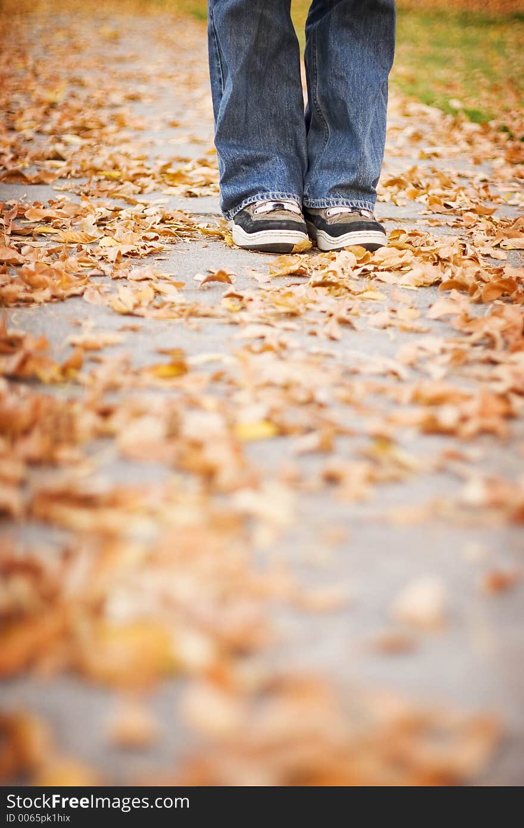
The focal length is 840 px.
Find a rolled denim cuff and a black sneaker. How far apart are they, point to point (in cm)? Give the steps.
Rolled denim cuff: at (262, 198), depth ≈ 122.2 cm
Black sneaker: at (345, 227), depth ≈ 121.9 cm
Gap in the image plane ≈ 12.8 cm
Depth gap = 122.2 − 121.9 = 0.3 cm
Distance = √(gap in the image plane² + depth gap²) = √(12.8² + 0.3²) = 12.8 cm
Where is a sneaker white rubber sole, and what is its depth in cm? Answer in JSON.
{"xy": [268, 239], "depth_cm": 121.4}
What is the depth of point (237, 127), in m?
1.24
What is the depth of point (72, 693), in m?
0.61
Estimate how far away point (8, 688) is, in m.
0.61
